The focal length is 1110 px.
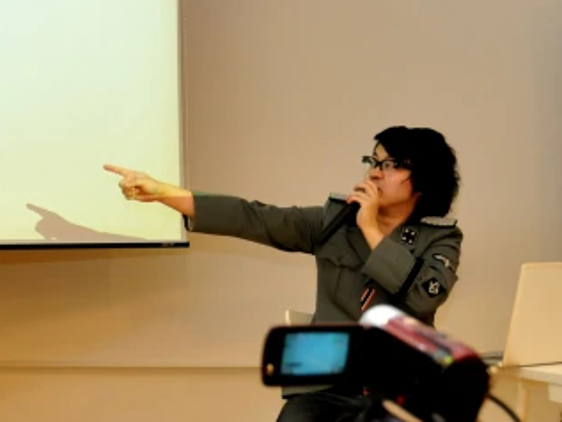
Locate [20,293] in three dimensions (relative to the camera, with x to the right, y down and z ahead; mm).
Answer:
(-963, 307, 4052)

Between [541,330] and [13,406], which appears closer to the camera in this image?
[541,330]

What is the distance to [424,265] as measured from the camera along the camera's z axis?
3.07m

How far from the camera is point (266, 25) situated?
4.06m

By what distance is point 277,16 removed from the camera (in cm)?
406

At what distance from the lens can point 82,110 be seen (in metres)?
3.36

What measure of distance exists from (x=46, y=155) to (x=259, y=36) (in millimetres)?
1091

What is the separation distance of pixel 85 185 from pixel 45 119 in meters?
0.24

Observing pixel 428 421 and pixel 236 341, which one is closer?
pixel 428 421

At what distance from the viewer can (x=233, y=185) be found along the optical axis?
13.3 feet

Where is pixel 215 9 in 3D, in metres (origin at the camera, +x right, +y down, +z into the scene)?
(-0.24, -0.74, 4.07)

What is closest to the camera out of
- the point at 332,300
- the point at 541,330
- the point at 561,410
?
the point at 541,330

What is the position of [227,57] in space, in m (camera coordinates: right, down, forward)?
(-0.20, -0.56, 4.07)

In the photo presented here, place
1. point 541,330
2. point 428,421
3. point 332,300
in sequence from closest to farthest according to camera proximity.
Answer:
1. point 428,421
2. point 541,330
3. point 332,300

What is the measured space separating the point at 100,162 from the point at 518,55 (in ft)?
5.05

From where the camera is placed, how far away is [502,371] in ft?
8.63

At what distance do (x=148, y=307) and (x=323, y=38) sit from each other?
1.16 m

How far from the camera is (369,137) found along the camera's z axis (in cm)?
402

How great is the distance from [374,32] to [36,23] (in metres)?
1.30

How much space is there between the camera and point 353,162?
4.02m

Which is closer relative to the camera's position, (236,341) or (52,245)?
(52,245)

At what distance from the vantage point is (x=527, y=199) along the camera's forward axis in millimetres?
3959

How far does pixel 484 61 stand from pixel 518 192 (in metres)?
0.47
